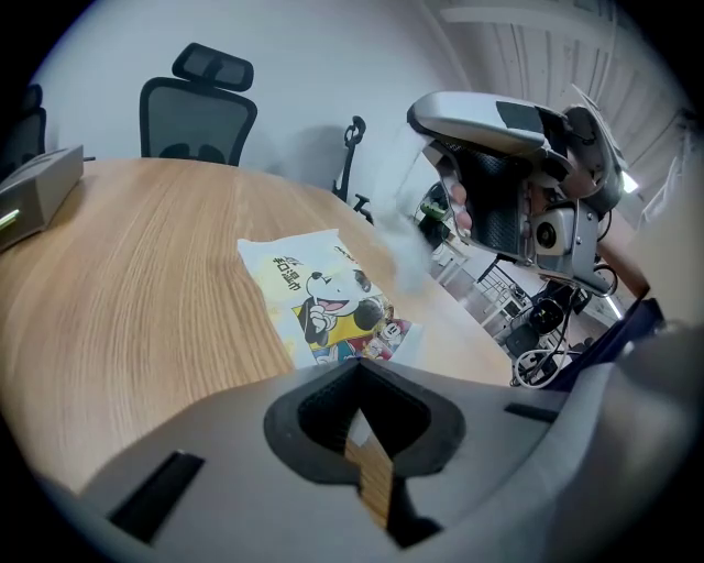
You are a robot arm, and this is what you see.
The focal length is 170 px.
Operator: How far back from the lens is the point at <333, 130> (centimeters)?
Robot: 105.9 centimeters
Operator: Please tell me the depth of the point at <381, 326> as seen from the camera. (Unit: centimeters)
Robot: 12.3 centimeters
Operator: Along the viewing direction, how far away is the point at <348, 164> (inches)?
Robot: 39.1 inches
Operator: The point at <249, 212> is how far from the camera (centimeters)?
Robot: 22.4 centimeters
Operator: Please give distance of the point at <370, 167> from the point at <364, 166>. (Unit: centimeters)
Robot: 7.1 centimeters
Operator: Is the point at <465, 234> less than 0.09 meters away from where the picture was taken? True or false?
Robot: False
